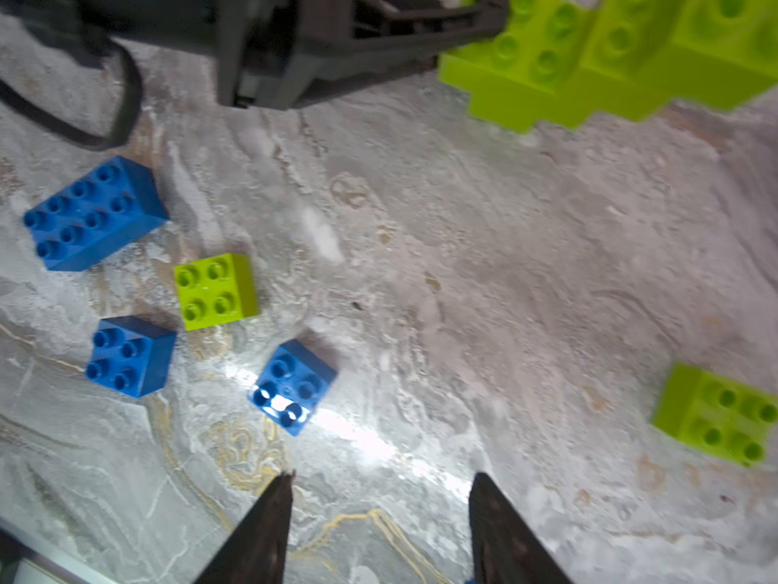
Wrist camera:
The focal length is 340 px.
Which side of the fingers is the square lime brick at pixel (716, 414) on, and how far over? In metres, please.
Approximately 0.145 metres right.
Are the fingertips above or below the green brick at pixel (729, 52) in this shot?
The fingertips appear below the green brick at pixel (729, 52) in the shot.
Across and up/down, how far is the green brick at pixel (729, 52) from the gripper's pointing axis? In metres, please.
It's 0.093 metres right and 0.102 metres up in the gripper's frame.
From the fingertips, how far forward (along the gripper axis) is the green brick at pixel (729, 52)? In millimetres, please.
Looks like 47 millimetres.
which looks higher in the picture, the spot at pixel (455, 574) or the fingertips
In the picture, the fingertips appear higher than the spot at pixel (455, 574).
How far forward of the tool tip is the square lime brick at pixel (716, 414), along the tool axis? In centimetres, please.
Approximately 4.9 centimetres.
